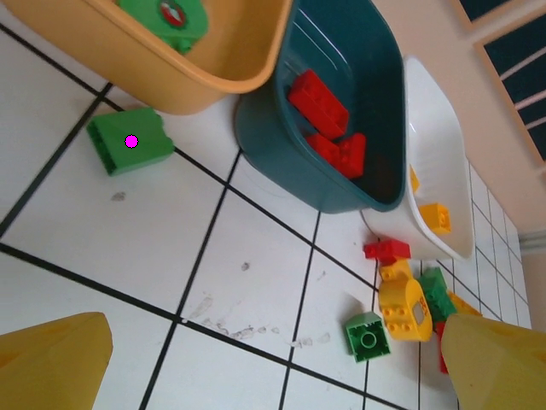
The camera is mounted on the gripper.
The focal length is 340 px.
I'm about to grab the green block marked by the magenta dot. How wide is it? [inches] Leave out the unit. 1.6
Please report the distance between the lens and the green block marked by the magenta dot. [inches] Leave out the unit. 7.6
